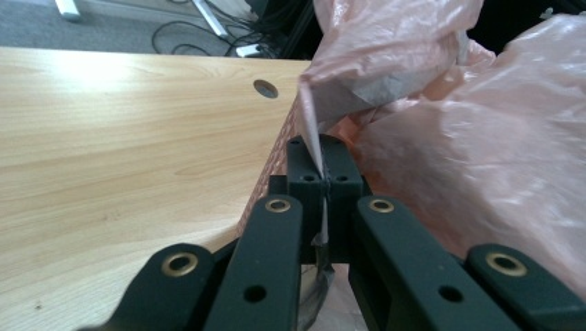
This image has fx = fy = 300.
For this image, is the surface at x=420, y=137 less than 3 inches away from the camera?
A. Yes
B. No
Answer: B
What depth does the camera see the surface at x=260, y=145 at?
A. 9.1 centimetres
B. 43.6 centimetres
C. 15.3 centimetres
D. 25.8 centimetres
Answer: B
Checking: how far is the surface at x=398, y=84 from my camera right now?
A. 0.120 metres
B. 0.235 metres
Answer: A
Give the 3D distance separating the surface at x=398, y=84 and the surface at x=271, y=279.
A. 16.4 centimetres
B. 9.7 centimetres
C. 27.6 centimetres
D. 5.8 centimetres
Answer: B
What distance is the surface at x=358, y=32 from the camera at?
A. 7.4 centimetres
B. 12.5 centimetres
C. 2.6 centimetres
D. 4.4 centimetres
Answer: B
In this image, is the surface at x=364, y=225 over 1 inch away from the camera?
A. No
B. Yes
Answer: B
